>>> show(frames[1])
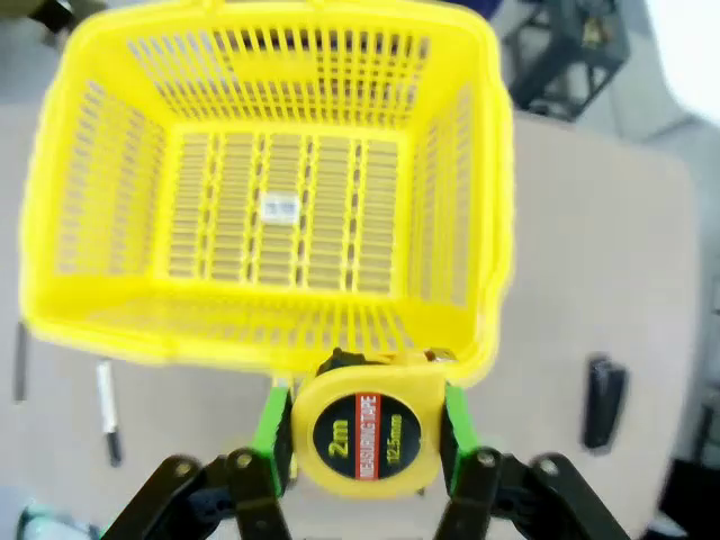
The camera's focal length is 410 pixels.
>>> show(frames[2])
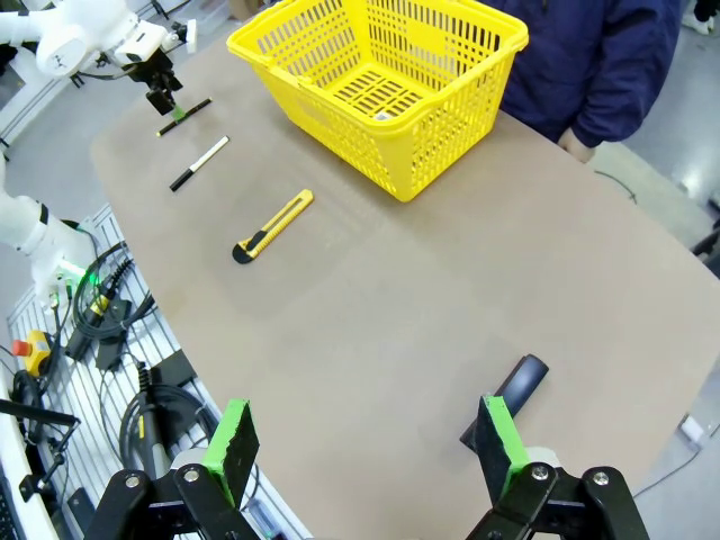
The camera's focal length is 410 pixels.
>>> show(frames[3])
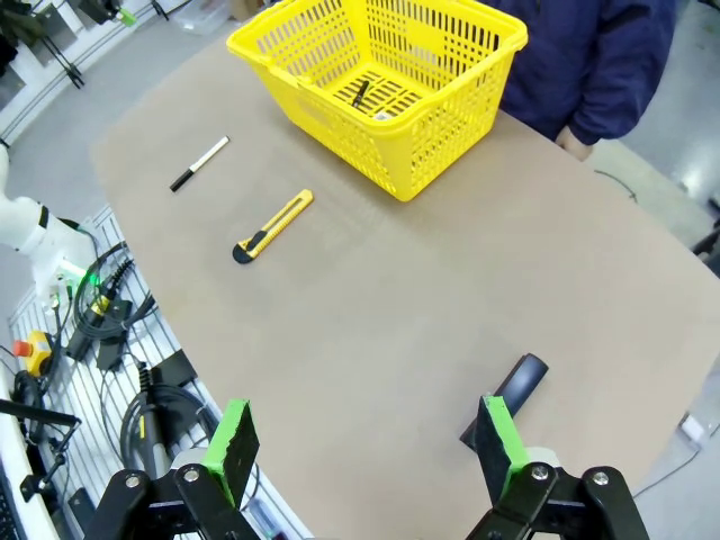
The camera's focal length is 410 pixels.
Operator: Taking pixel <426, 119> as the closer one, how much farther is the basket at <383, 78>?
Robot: About 257 mm further away.
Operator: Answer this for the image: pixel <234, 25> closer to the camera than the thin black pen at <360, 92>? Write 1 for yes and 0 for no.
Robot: 0
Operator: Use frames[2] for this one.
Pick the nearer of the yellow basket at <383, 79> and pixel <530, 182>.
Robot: It looks like pixel <530, 182> is nearer.
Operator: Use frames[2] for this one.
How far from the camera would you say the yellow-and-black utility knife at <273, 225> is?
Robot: 570 mm or so.
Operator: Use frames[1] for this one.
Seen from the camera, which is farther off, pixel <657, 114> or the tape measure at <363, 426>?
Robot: Pixel <657, 114> is the farther one.
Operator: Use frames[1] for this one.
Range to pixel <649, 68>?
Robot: 1364 mm or so.
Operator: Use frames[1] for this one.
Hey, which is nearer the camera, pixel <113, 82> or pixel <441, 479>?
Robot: Pixel <113, 82> is closest.
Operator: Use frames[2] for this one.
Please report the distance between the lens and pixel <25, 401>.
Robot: I'd say 674 mm.
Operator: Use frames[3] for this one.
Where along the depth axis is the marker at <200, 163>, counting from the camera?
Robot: The depth is 663 mm.
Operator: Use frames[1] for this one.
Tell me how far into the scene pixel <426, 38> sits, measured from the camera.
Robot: Estimated at 281 mm.
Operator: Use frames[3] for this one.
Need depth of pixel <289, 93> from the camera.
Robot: 502 mm or so.
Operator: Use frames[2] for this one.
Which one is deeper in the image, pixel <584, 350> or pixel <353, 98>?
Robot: Pixel <353, 98> sits farther back.
